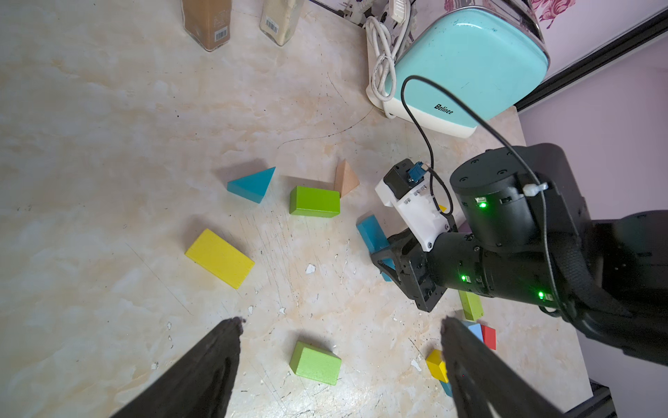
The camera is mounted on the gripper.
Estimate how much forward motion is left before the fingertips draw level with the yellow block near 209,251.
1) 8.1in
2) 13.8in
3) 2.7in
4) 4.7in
4)

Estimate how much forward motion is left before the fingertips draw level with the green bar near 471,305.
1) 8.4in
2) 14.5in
1)

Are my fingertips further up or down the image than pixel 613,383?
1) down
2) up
2)

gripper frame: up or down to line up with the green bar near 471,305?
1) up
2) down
2)

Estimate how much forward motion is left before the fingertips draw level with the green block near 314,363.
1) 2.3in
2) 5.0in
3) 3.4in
3)

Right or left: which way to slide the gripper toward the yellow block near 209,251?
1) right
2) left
2)

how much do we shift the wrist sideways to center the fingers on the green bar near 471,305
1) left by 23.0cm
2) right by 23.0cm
2)

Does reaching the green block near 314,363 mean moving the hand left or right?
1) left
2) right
1)

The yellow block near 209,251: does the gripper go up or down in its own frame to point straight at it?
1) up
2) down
2)

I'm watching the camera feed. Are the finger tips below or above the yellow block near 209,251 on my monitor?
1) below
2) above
1)

